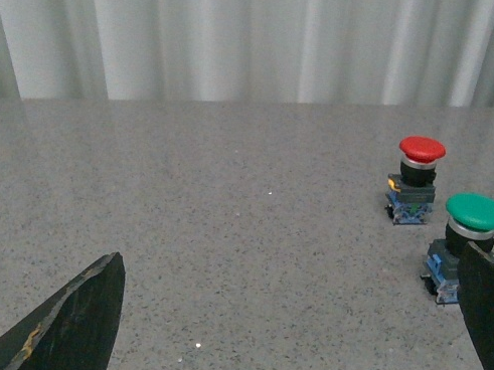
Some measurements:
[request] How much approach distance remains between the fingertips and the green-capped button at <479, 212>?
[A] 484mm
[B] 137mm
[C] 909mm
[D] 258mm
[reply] [B]
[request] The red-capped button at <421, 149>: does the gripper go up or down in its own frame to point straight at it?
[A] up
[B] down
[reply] [B]
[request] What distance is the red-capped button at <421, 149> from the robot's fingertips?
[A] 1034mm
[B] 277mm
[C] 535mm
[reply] [B]
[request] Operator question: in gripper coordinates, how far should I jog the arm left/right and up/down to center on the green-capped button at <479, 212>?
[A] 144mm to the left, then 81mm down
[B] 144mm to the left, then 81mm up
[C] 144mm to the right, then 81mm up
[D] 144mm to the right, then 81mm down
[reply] [D]
